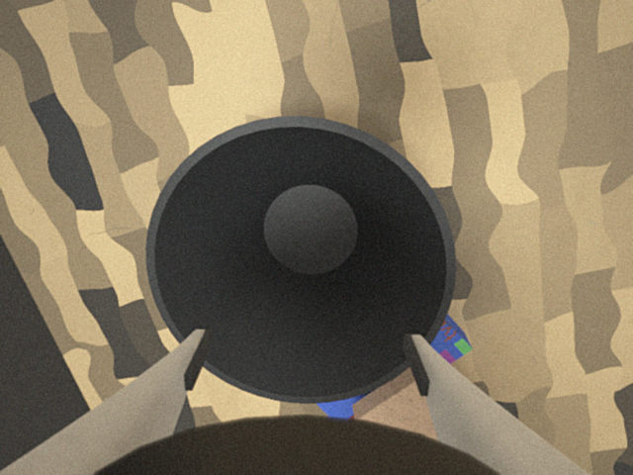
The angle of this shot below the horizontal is 70 degrees.
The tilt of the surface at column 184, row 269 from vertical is 28 degrees.
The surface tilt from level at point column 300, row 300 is 59 degrees.
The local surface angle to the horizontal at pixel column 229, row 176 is 61 degrees.
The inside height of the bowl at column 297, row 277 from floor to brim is 7 cm.
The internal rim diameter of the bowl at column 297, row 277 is 13 cm.
